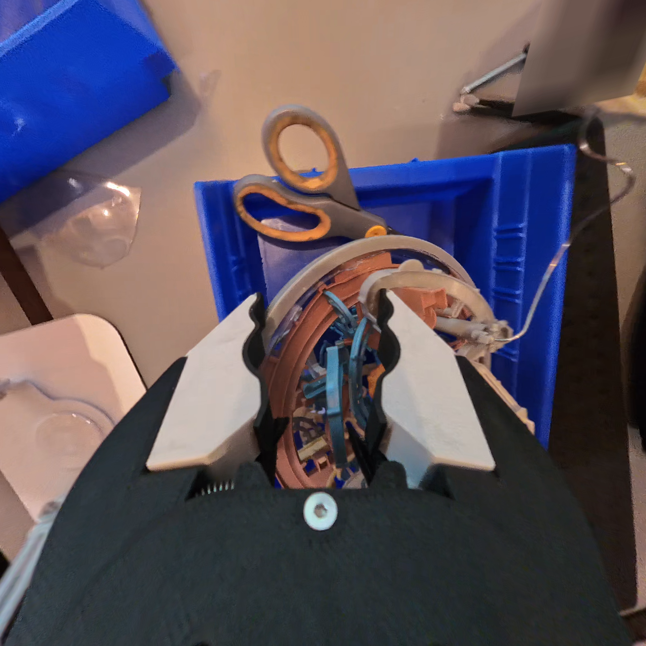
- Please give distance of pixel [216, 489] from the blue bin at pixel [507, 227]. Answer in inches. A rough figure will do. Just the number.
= 9
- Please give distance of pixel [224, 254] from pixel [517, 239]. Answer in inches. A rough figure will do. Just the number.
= 8
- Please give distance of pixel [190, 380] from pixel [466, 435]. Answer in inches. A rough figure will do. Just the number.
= 3
